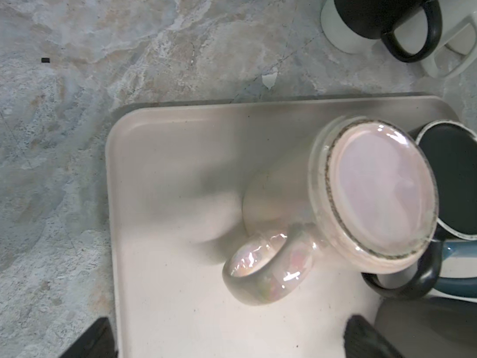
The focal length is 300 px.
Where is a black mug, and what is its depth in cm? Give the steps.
Pixel: (466, 170)
Edge pixels: (414, 298), (471, 130)
Apparent span = √((471 − 414)² + (298 − 130)²) = 177 px
Physical span ≈ 12.4 cm
Distance = focal length × physical span / apparent span = 300 × 12.4 / 177 = 21.0 cm
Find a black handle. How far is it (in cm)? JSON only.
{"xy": [431, 5], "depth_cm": 26.3}
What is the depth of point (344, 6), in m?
0.311
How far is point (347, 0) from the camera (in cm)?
30.3
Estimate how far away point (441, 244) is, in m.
0.207
